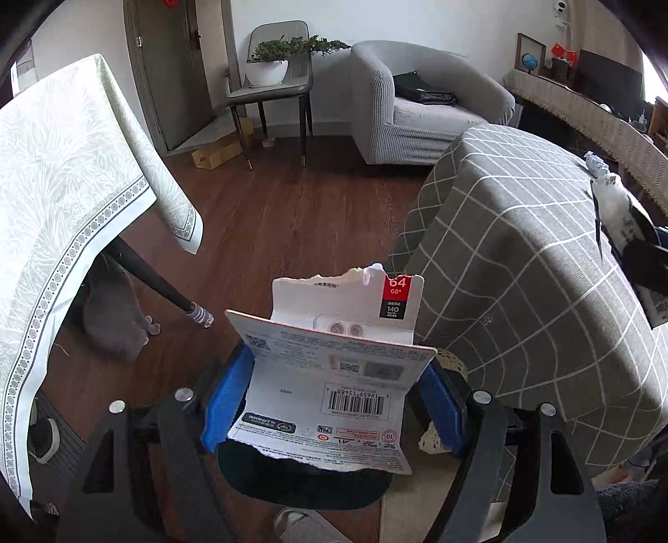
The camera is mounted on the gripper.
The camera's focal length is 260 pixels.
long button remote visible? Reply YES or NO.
NO
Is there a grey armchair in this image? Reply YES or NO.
YES
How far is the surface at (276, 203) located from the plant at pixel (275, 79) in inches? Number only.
26.5
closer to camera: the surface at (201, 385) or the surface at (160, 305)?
surface at (201, 385)
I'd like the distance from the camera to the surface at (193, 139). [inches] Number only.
69.4
